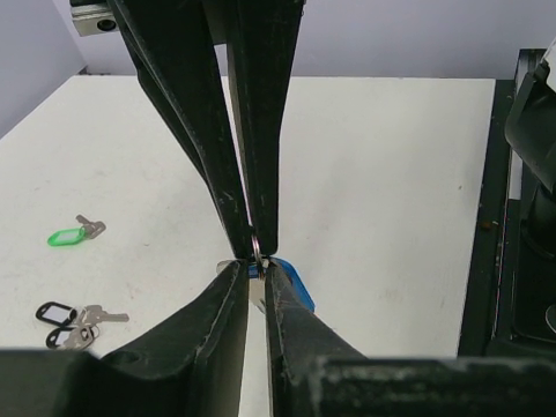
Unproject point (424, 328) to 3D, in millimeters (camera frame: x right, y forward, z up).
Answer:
(114, 350, -93)

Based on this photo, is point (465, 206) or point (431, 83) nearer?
point (465, 206)

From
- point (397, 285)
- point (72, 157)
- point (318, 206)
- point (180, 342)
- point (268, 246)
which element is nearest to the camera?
point (180, 342)

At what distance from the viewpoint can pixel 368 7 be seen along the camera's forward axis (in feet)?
1.959

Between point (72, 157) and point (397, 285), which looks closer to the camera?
point (397, 285)

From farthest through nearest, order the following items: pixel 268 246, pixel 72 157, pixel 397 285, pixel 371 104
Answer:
pixel 72 157, pixel 371 104, pixel 397 285, pixel 268 246

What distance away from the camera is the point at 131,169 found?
0.581 meters

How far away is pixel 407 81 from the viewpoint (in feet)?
1.937

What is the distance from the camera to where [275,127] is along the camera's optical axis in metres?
0.123

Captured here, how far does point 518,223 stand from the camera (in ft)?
1.297

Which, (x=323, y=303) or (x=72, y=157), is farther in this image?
(x=72, y=157)

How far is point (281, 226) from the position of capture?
45.6 cm

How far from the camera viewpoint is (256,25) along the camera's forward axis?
4.26 inches

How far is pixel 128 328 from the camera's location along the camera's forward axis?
0.406m

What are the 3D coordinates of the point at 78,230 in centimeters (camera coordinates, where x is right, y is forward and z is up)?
(-22.8, 51.2, -2.5)

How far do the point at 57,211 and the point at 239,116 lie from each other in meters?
0.503

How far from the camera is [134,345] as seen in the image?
8.1 centimetres

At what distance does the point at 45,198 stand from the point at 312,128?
351 millimetres

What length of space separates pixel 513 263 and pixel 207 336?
349 mm

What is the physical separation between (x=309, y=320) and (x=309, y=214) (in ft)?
1.199

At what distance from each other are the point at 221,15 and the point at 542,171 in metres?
0.257

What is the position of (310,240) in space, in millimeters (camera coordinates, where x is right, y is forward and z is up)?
(31, 436, -31)

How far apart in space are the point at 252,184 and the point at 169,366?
0.227 ft
